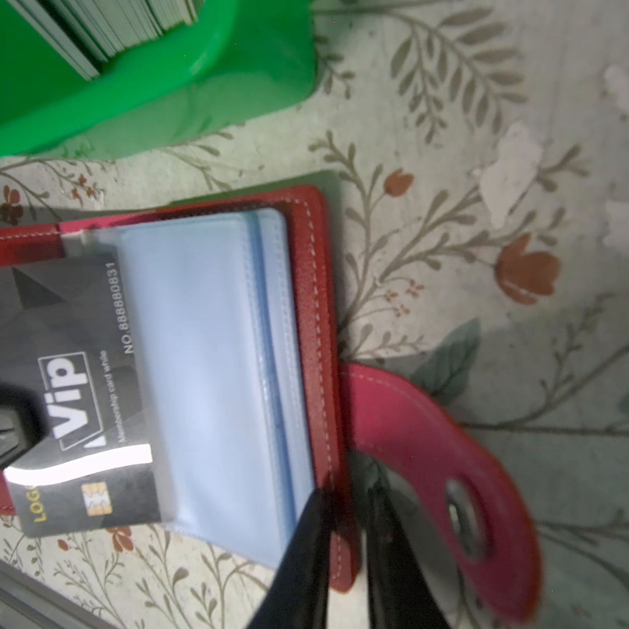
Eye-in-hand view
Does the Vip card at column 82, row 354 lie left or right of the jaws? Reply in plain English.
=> Compared with the jaws, the Vip card at column 82, row 354 is off to the left.
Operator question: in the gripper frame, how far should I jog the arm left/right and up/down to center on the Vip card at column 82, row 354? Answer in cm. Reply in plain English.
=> To center the Vip card at column 82, row 354 on the tool axis, the gripper moves 8 cm to the left and 3 cm up.
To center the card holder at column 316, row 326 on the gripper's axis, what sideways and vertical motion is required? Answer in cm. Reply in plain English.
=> The in-plane displacement from the gripper axis to the card holder at column 316, row 326 amounts to 1 cm to the left and 4 cm up.
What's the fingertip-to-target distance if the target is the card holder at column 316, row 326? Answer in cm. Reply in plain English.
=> The card holder at column 316, row 326 sits 5 cm from the gripper's fingertips.
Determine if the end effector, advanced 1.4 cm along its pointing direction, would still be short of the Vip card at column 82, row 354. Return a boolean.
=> true
